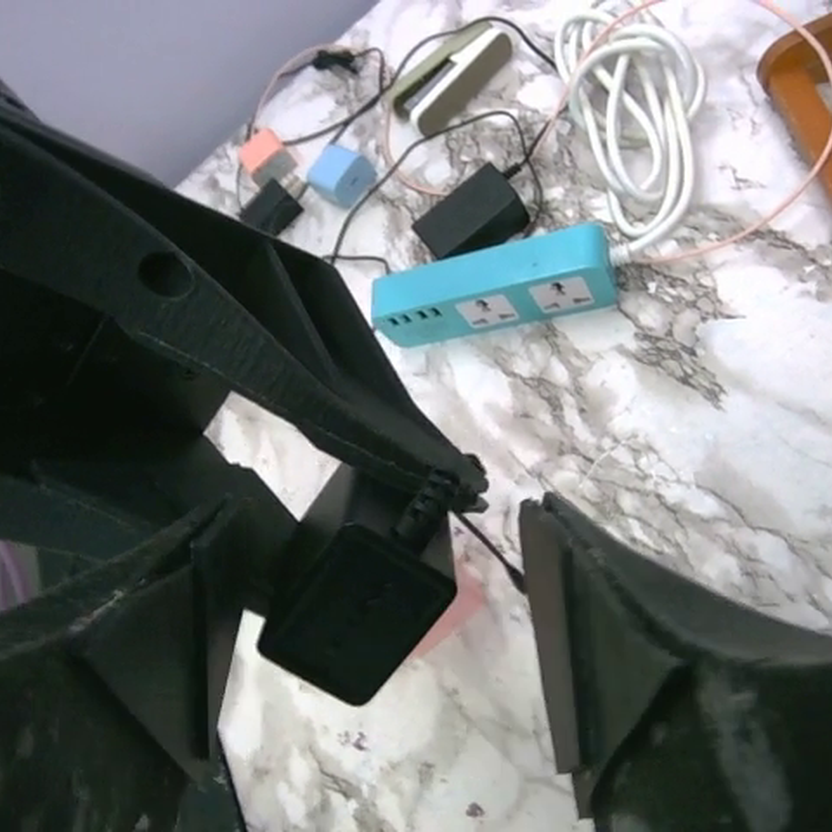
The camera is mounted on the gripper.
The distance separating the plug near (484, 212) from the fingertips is 37 centimetres.
